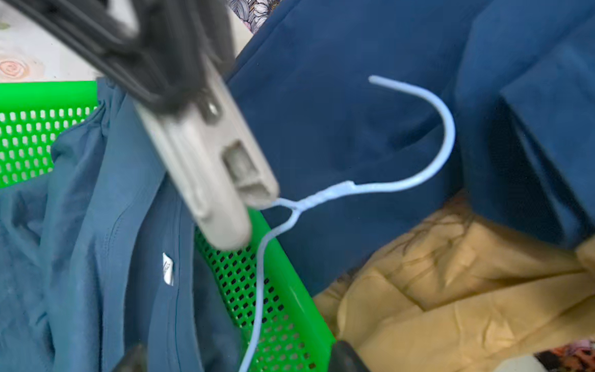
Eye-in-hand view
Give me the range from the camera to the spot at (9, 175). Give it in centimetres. 25.2 cm
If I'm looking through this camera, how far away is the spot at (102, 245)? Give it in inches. 8.3 in
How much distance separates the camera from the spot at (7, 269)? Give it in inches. 9.3 in
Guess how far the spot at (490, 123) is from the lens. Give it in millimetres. 178 mm
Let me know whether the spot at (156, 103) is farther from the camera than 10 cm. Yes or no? no
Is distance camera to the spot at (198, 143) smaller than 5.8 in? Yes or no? yes
